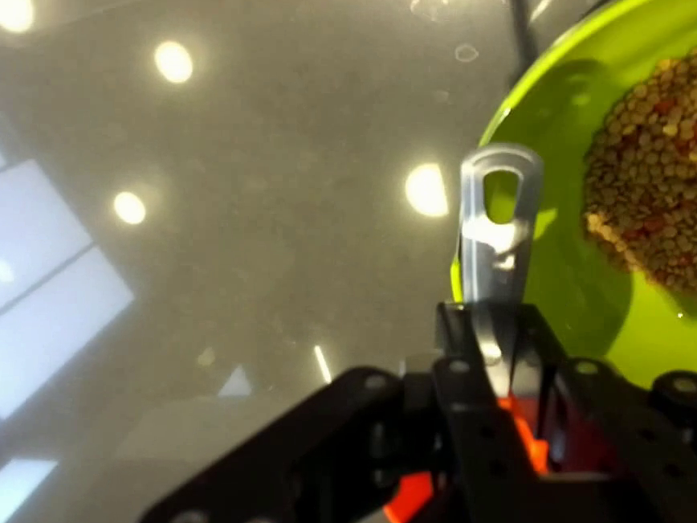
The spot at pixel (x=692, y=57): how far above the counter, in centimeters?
Around 1.7 centimeters.
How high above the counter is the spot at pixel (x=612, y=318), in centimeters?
Around 2.6 centimeters.
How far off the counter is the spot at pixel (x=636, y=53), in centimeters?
Around 2.4 centimeters.
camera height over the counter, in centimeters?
Around 28.9 centimeters.
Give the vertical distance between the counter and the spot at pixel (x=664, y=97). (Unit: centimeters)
Around 1.6 centimeters.
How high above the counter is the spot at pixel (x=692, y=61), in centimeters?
Around 1.7 centimeters.
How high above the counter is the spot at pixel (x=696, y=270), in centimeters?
Around 1.6 centimeters.
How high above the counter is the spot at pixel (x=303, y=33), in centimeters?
Around 0.0 centimeters.
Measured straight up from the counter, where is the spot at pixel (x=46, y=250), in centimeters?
Around 0.0 centimeters.
